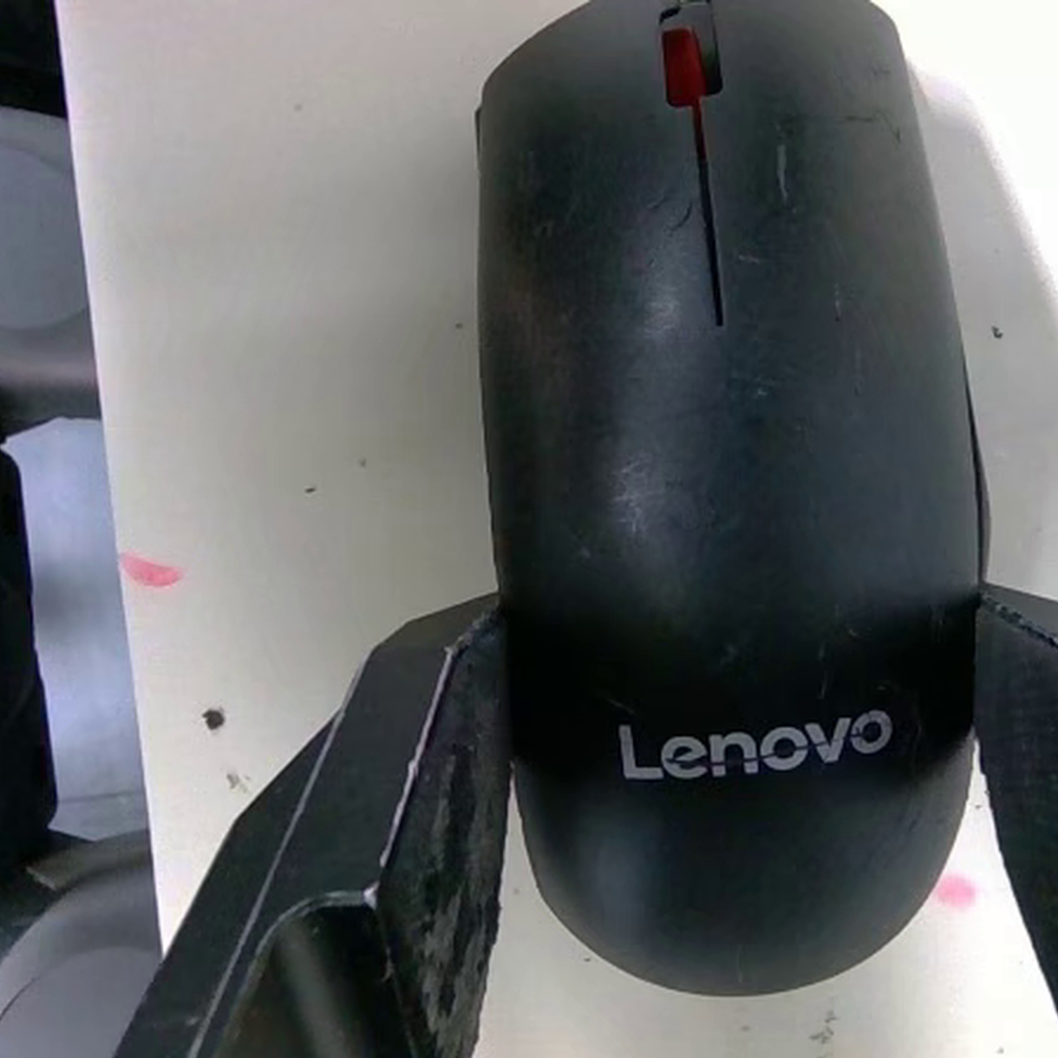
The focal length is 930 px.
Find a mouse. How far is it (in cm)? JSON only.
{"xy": [735, 485], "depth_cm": 8.6}
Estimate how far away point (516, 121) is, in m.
0.10
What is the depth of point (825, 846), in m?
0.09
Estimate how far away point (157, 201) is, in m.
0.14
